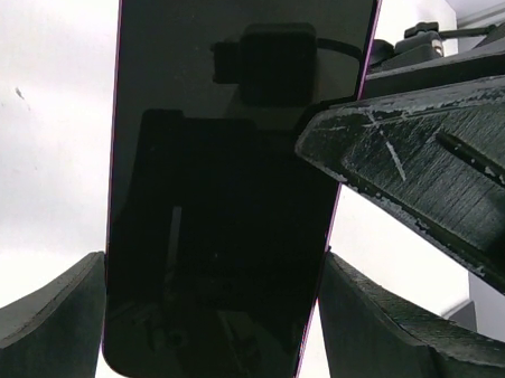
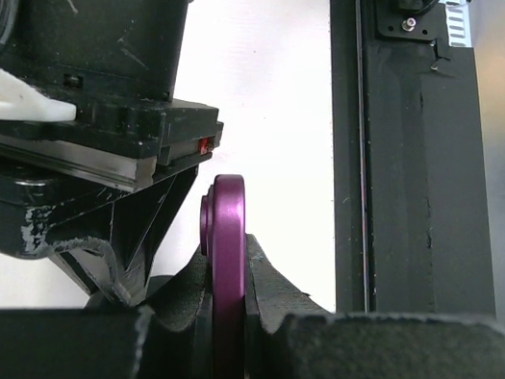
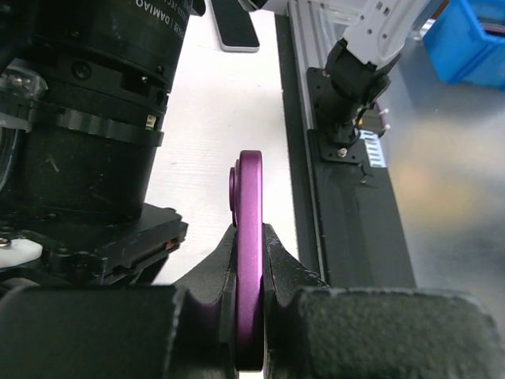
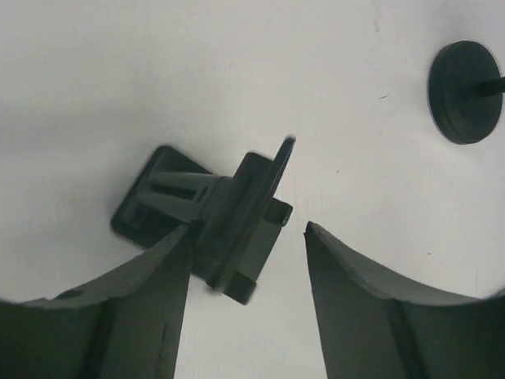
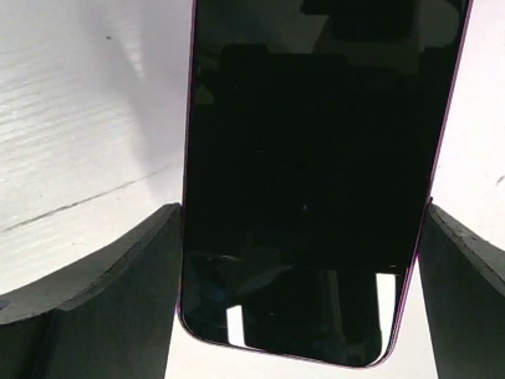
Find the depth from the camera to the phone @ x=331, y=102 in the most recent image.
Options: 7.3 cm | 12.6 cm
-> 12.6 cm
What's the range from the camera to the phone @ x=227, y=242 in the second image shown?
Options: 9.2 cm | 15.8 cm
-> 9.2 cm
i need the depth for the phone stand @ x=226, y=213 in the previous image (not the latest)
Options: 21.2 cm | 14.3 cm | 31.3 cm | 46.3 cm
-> 14.3 cm
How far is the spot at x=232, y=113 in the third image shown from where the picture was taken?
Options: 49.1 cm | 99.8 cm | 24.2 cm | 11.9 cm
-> 49.1 cm
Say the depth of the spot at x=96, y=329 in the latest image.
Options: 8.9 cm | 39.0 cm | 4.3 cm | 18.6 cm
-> 8.9 cm
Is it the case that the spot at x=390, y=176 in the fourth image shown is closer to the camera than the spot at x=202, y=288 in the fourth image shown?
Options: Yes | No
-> No
